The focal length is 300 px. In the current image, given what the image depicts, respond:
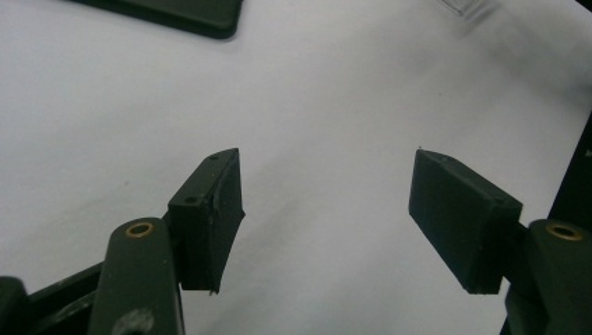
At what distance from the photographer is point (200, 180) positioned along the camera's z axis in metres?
0.079

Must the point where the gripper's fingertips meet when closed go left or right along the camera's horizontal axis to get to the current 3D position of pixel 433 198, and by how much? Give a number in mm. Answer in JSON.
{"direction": "right", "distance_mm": 32}

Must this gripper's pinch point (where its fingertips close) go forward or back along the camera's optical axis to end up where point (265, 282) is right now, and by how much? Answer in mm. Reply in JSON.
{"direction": "forward", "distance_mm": 31}

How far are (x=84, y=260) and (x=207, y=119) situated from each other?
0.298ft

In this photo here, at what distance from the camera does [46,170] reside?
0.455 ft

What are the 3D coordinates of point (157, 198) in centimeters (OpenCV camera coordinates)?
(-6.7, 1.5, 14.7)

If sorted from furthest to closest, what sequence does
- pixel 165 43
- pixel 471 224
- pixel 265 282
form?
pixel 165 43, pixel 265 282, pixel 471 224

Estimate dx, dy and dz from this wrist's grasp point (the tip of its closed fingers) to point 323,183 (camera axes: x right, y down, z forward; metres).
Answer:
(0.006, 0.007, 0.065)

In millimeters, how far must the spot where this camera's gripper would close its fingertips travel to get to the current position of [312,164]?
69

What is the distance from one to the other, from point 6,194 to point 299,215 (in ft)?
0.433

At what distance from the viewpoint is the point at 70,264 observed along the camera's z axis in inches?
4.92

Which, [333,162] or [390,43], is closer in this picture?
[333,162]

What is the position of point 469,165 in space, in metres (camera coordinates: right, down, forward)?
(0.125, -0.002, 0.218)

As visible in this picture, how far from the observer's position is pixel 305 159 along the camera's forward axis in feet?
0.592

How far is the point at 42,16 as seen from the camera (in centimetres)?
17.5

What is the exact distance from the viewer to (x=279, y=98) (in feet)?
0.645

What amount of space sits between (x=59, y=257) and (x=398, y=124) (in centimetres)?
20.6

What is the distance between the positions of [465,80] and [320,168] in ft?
0.576

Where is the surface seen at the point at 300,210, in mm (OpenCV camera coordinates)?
(3, 23, 165)

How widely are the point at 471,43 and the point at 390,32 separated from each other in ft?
0.309

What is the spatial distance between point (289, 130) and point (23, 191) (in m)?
0.133

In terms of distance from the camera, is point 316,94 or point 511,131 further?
point 511,131

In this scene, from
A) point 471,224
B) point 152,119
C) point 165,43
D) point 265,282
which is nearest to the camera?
point 471,224

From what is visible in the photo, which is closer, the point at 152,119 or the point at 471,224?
the point at 471,224

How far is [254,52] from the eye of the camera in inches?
8.22

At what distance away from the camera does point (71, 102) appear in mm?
156

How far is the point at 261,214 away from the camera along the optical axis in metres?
0.158
